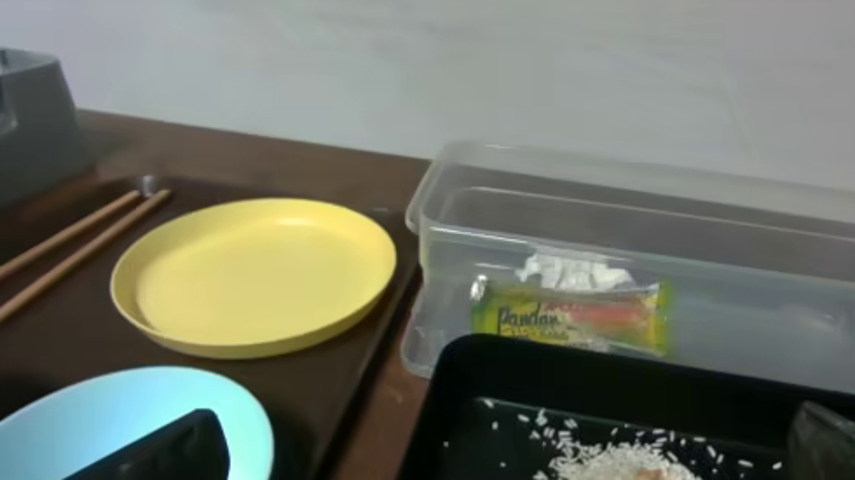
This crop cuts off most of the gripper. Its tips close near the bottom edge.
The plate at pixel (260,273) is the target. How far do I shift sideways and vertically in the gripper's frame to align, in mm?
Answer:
Move the gripper 169 mm left and 112 mm down.
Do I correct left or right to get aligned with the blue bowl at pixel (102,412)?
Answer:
Left.
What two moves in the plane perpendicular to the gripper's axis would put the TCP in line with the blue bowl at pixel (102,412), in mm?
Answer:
Move 176 mm left and 99 mm down.
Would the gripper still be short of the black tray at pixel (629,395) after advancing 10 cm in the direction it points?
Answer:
yep
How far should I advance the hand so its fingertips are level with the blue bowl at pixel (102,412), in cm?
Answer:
Estimated 12.5 cm.
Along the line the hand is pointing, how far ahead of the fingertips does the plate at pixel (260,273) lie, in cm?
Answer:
28.8 cm.
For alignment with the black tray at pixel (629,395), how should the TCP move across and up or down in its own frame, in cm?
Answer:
Shift 7.2 cm right and 12.7 cm down.
